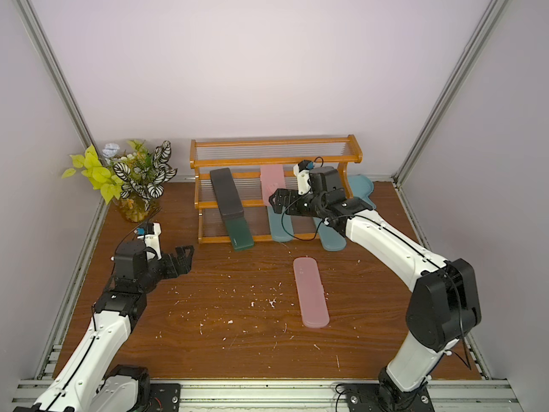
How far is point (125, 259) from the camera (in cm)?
61.0
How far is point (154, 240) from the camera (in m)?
0.748
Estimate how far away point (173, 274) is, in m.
0.739
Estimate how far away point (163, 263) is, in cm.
73.6
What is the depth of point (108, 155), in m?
0.933
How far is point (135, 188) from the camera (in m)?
0.877
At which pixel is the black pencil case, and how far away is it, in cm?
(230, 205), 94.2 cm
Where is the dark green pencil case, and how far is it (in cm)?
(241, 236), 103.0 cm
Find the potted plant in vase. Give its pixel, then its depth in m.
(131, 179), 0.880 m
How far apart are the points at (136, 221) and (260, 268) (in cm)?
47.9
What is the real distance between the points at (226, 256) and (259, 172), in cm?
29.7
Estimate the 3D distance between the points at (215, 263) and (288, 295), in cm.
25.0
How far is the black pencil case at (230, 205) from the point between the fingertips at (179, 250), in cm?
21.2
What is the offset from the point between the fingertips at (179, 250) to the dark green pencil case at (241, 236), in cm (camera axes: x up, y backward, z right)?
1.9, -19.3, 17.1
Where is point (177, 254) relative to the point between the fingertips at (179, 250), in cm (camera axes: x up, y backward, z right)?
0.2, 9.0, 1.2
